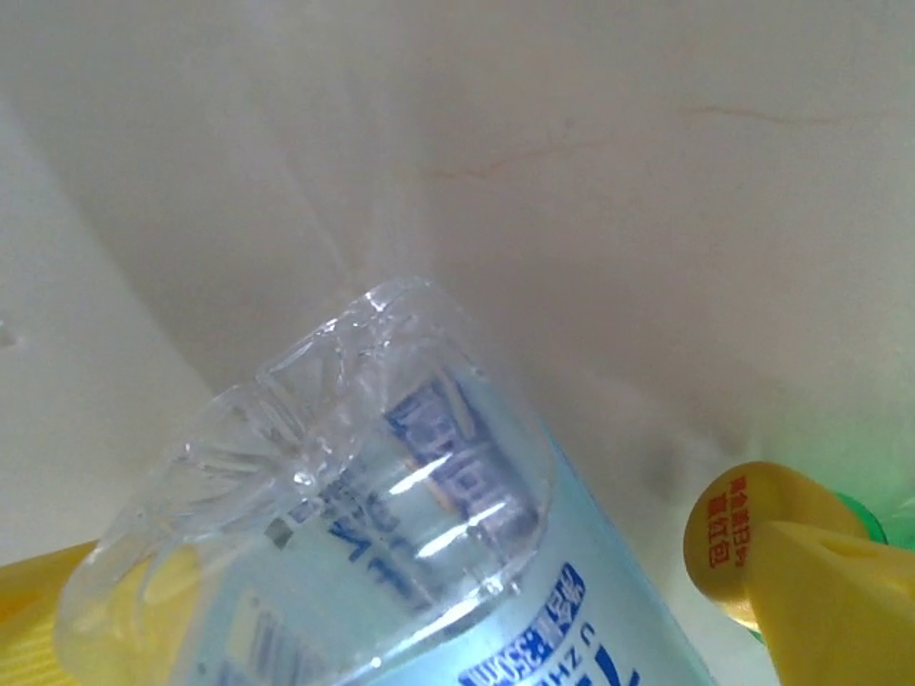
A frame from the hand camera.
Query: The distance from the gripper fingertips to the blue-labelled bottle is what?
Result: 1.9 centimeters
